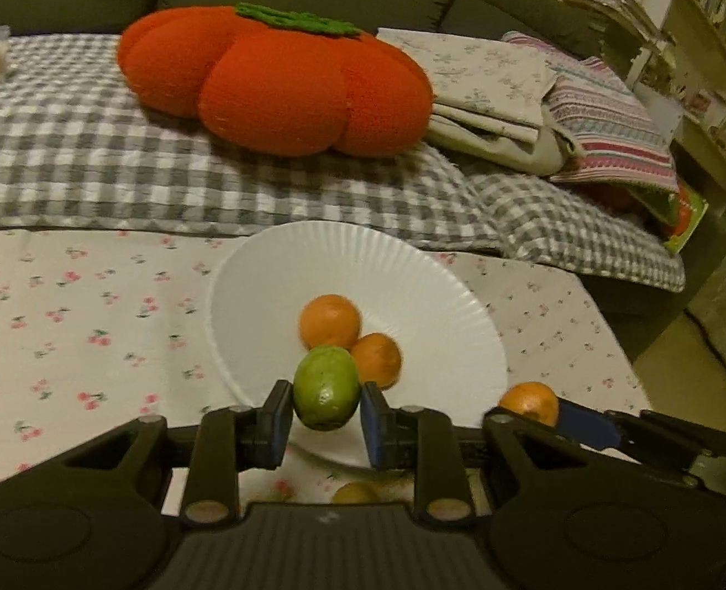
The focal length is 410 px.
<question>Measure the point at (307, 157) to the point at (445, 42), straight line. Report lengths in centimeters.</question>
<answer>About 44.1 cm</answer>
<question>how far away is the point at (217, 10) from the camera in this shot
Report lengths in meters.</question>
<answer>About 0.342 m</answer>
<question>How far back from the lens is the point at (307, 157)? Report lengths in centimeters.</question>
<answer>About 38.8 cm</answer>
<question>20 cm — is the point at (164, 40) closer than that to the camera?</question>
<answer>No</answer>
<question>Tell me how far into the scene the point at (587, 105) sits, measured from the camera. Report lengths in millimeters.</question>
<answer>About 585 mm</answer>
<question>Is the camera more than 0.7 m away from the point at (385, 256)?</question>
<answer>No</answer>
